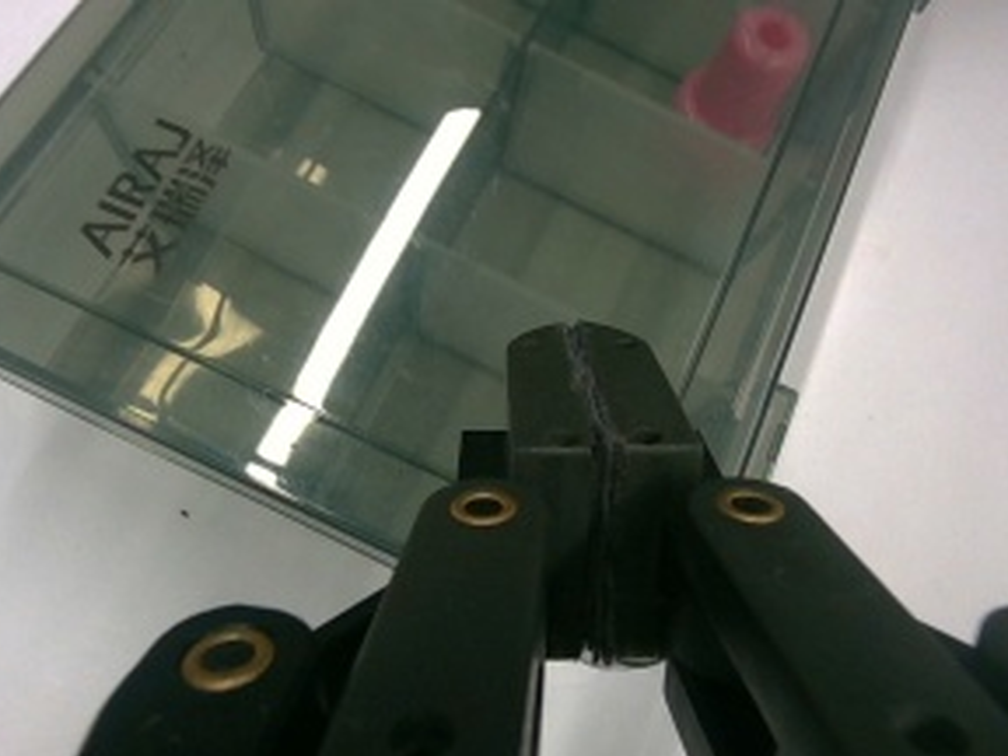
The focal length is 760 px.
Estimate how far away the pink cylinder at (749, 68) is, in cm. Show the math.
Actual size ≈ 1.7 cm
Endpoints: (718, 53), (790, 89)
Size in pixels = √((790 − 718)² + (89 − 53)²) = 80 px
Depth = focal length × actual size / size in pixels = 760 × 1.7 / 80 = 16.1 cm
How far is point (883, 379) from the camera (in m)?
0.188
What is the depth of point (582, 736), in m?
0.155
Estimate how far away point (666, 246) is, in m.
0.185
